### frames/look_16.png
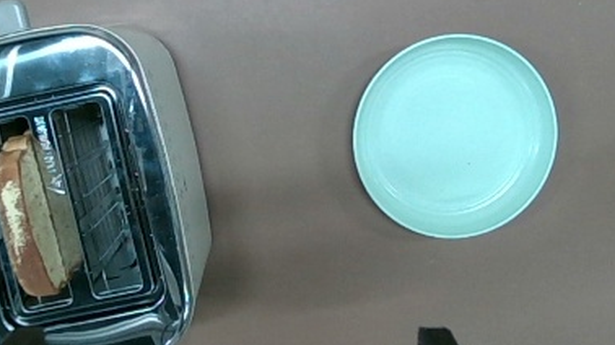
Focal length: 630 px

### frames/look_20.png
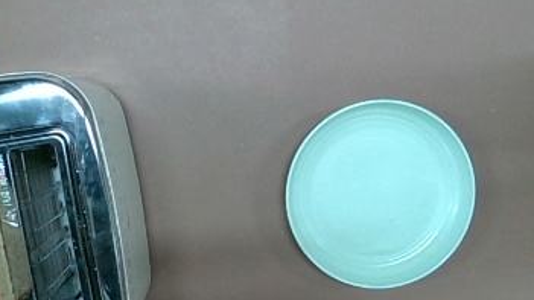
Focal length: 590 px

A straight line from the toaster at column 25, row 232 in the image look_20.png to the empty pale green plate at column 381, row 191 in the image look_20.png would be 367 mm long.
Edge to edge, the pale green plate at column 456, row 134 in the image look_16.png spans 199 mm.
